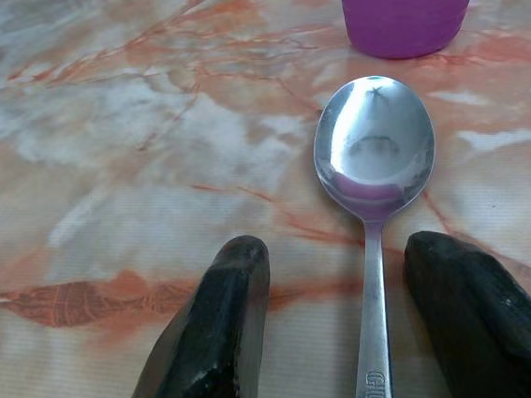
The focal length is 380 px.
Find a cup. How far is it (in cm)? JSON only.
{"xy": [405, 22], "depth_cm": 15.2}
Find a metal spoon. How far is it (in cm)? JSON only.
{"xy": [375, 141], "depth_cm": 13.1}
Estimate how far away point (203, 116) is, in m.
0.165
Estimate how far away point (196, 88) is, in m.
0.182
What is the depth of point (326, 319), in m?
0.093
